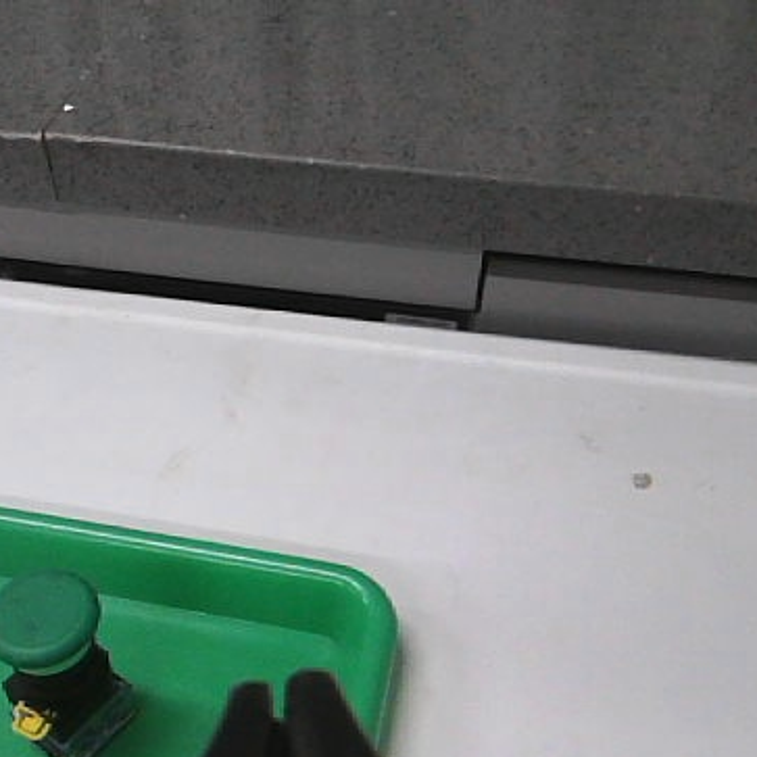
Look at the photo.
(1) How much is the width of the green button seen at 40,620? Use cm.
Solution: That'd be about 3.6 centimeters.
